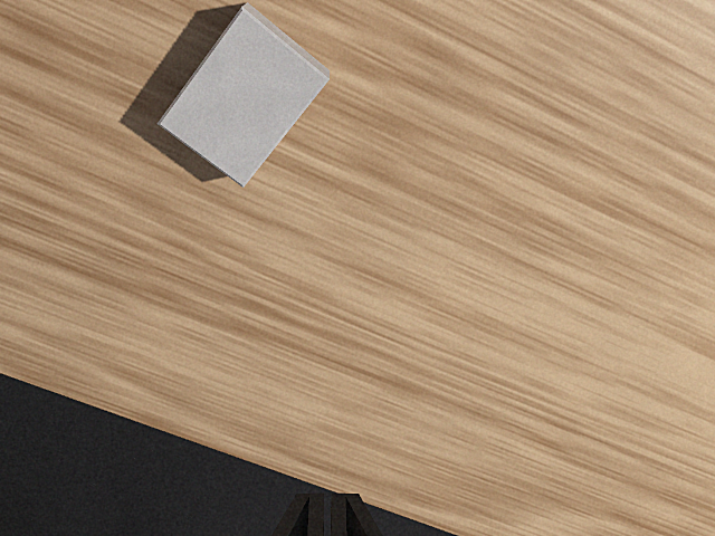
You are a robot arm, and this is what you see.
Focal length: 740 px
What's the distance from my viewpoint to the block @ (245, 95)? -> around 33.6 cm
What's the distance from my viewpoint to the spot at (212, 343)? -> around 41.9 cm
What's the distance from my viewpoint to the spot at (211, 336)? -> around 41.7 cm
What's the distance from my viewpoint to the spot at (205, 412)? -> around 43.7 cm
What's the distance from my viewpoint to the spot at (401, 308)? -> around 41.4 cm
What's the distance from my viewpoint to the spot at (495, 275)? -> around 40.7 cm
From the camera's point of view, is the spot at (10, 346) more than 80 cm away? Yes or no? -> no
Is the camera more than 70 cm away from the spot at (99, 307)? Yes or no? -> no
